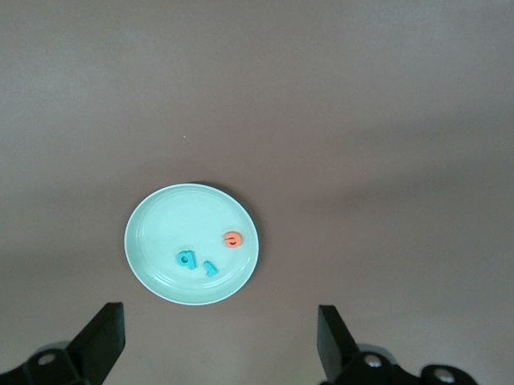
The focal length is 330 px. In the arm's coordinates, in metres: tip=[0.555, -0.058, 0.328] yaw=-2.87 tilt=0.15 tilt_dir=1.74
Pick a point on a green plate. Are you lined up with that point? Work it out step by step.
Green plate: pixel (171, 242)
Going straight down, the gripper lands at: (239, 172)
Offset right in the picture ≈ -0.106 m
Offset up in the picture ≈ -0.110 m
Picture right, in the arm's axes = (cos(yaw), sin(yaw)) = (cos(-2.87), sin(-2.87)) = (-0.963, -0.268)
Picture up, in the arm's axes = (-sin(yaw), cos(yaw)) = (0.268, -0.963)
Move = offset right × picture right + offset up × picture up = -0.106 × (-0.963, -0.268) + (-0.110) × (0.268, -0.963) = (0.073, 0.134) m
New position = tip + move = (0.555, -0.058) + (0.073, 0.134) = (0.628, 0.076) m
Length of the move = √(0.073² + 0.134²) = 0.153 m
Lined up (within 0.02 m)? 0.153 ≥ 0.02, so no
